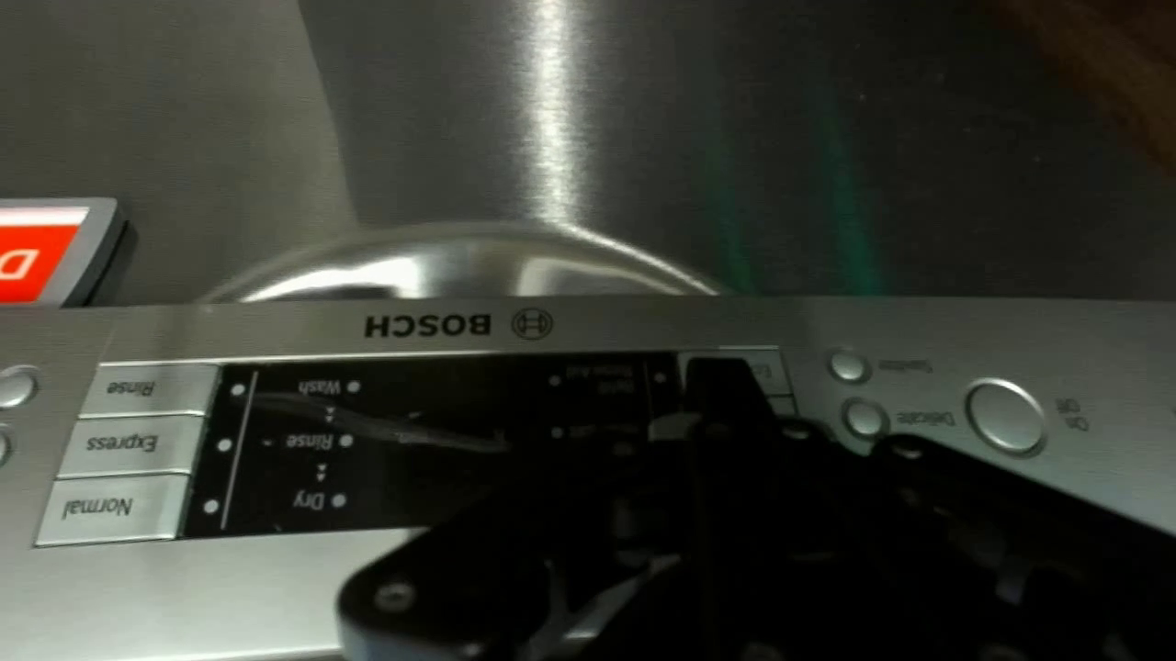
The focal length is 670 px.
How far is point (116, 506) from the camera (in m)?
0.153
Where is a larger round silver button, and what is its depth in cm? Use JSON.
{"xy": [1006, 419], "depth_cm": 18.5}
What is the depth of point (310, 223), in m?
0.235
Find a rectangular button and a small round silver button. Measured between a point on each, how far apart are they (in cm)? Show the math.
Rectangular button: at (107, 508), depth ~ 15.3 cm
Small round silver button: at (867, 420), depth ~ 18.0 cm
Offset in the image plane ~ 18.4 cm
Depth offset = 18.0 - 15.3 = 2.7 cm
Straight-line distance = sqrt(offset in the image plane**2 + depth offset**2) = sqrt(18.4**2 + 2.7**2) = 18.6 cm
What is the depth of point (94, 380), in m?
0.169
